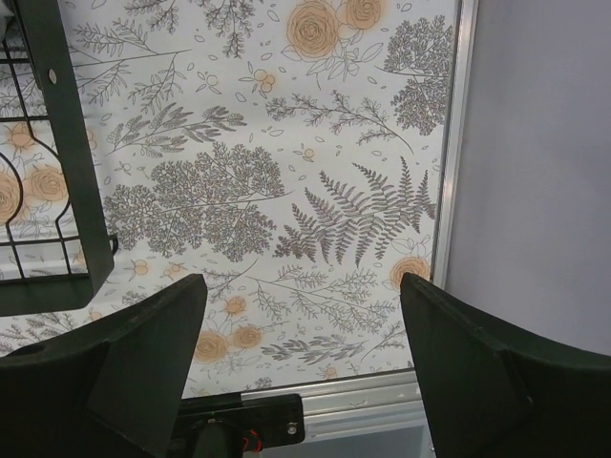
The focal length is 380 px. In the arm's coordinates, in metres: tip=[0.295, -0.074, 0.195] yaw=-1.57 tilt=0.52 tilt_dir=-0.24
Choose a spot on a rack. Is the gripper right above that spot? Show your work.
Rack: at (67, 285)
Spot straight below the gripper: (274, 178)
Gap right in the image ≈ -0.169 m
Gap up in the image ≈ -0.075 m
Image right, in the arm's axes = (cos(yaw), sin(yaw)) = (cos(-1.57), sin(-1.57)) = (0.001, -1.000)
Image up, in the arm's axes = (-sin(yaw), cos(yaw)) = (1.000, 0.001)
Move = gap right * image right + gap up * image up = -0.169 * (0.001, -1.000) + (-0.075) * (1.000, 0.001) = (-0.075, 0.169) m
Target = tip + move = (0.295, -0.074) + (-0.075, 0.169) = (0.220, 0.095) m
Length of the move = sqrt((-0.075)^2 + 0.169^2) = 0.185 m
Lined up (within 0.02 m)? 0.185 >= 0.02, so no
